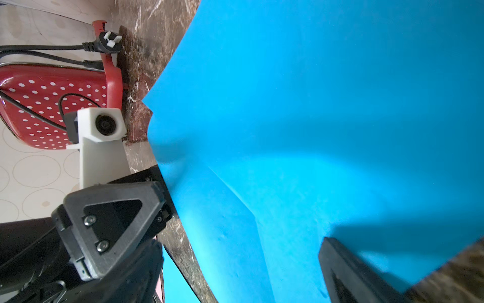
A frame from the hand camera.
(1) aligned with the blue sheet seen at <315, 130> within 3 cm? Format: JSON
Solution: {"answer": false}
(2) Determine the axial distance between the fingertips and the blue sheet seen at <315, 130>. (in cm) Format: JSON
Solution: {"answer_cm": 2.4}
